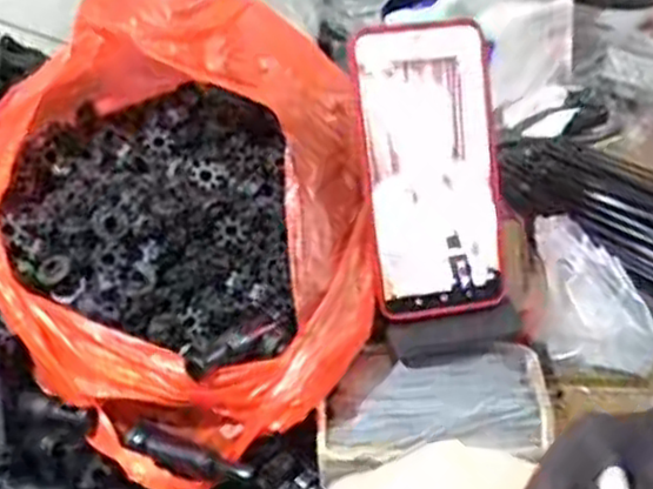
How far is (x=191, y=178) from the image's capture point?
51.8 cm

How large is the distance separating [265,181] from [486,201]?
0.137m

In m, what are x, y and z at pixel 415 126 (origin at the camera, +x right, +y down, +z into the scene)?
(0.050, -0.066, 0.478)

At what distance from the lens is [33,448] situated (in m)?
0.440

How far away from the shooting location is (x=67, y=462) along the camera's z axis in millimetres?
440

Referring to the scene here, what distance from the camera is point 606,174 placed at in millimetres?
661

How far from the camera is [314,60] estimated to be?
20.32 inches

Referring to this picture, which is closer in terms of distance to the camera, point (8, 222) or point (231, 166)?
point (8, 222)

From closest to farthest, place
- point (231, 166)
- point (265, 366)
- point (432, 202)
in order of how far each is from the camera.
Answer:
point (265, 366)
point (432, 202)
point (231, 166)

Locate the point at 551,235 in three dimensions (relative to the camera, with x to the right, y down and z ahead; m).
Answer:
(0.147, -0.006, 0.548)

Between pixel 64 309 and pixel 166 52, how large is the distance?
0.506ft

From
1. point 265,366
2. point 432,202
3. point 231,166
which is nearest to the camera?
point 265,366

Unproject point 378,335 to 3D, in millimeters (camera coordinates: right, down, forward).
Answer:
(30, 53, 490)

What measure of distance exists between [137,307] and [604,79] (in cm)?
51.2

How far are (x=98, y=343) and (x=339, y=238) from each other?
0.141 meters

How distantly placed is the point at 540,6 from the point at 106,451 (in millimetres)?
526

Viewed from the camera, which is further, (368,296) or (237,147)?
(237,147)

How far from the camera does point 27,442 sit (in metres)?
0.440

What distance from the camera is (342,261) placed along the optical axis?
472mm

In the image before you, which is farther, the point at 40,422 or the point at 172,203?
the point at 172,203

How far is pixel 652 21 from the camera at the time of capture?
0.831 meters

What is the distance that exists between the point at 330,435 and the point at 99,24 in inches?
10.99

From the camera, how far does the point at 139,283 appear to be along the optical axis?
1.552 ft
